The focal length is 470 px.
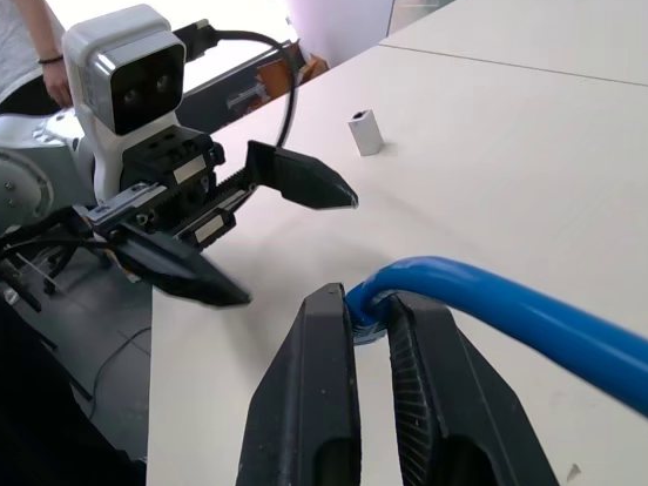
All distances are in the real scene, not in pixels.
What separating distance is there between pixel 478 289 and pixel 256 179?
0.216 m

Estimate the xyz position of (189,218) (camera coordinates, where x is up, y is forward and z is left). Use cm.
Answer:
(1.3, 24.7, 7.2)

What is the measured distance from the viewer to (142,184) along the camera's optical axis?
23.0cm

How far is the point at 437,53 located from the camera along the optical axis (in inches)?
22.66

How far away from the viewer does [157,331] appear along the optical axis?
325 millimetres

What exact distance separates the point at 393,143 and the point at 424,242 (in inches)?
6.25

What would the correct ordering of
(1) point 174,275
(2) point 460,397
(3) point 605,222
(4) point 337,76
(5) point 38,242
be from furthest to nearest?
(4) point 337,76 > (5) point 38,242 > (3) point 605,222 > (1) point 174,275 > (2) point 460,397

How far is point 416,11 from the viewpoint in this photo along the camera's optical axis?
1093 mm

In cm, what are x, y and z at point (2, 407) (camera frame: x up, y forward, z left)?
(-29.6, 80.5, 57.6)

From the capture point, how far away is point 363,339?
0.101 metres

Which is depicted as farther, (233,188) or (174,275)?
(233,188)

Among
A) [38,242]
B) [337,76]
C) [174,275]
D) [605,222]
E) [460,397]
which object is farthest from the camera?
[337,76]

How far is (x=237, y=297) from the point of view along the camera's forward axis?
0.604 feet

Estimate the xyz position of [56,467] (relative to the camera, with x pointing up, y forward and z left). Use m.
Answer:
(-0.420, 0.838, 0.499)

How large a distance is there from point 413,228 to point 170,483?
202 mm

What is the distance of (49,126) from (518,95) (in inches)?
14.10

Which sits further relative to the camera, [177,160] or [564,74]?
[564,74]

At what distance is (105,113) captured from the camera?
0.691ft

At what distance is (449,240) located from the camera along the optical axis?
0.920ft

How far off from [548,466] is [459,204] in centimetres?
25.7

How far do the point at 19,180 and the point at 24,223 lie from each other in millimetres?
32

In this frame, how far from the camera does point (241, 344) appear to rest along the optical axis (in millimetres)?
280
